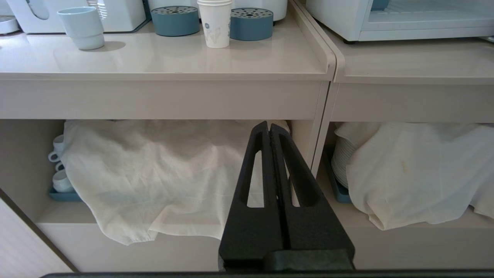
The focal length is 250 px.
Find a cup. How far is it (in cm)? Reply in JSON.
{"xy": [83, 25], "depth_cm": 52.0}
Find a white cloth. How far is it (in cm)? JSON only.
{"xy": [153, 169], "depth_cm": 74.7}
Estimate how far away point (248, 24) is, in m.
0.582
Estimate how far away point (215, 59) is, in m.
0.508
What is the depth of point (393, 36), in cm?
56.0
